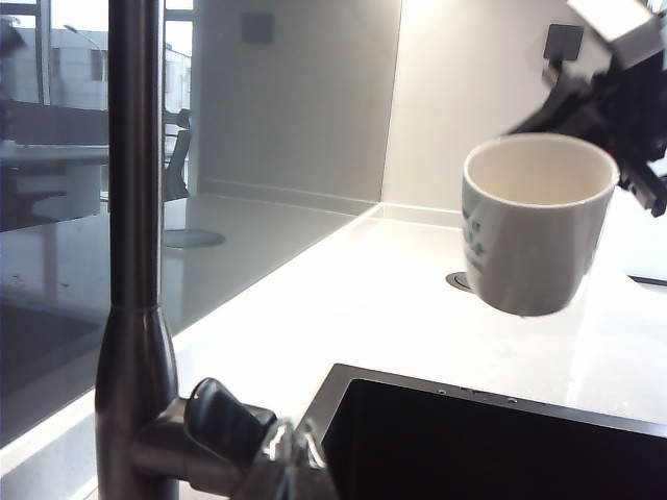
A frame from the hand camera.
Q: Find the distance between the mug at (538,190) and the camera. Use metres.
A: 0.334
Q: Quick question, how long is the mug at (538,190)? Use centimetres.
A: 12.4
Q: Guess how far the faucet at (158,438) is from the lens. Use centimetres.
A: 23.6
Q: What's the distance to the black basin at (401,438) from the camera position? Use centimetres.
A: 46.9
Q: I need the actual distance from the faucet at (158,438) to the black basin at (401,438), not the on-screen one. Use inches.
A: 11.5
